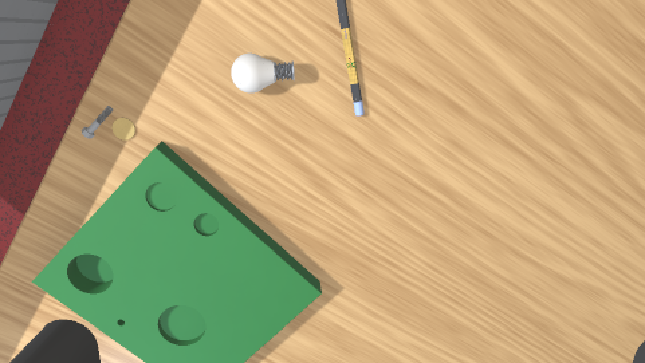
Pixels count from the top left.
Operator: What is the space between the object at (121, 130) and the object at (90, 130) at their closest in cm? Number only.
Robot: 0.6
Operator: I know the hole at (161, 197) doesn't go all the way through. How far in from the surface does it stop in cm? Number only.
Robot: 0.4
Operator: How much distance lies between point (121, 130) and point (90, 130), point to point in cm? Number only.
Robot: 2.6
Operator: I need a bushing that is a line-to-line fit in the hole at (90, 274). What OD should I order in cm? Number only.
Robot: 4.2
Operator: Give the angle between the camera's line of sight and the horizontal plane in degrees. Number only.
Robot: 73
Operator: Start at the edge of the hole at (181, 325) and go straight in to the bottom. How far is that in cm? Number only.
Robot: 0.9
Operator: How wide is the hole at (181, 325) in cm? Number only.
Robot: 4.7
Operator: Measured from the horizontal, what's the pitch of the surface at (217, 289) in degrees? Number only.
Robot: 0
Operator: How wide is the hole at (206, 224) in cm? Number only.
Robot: 2.3
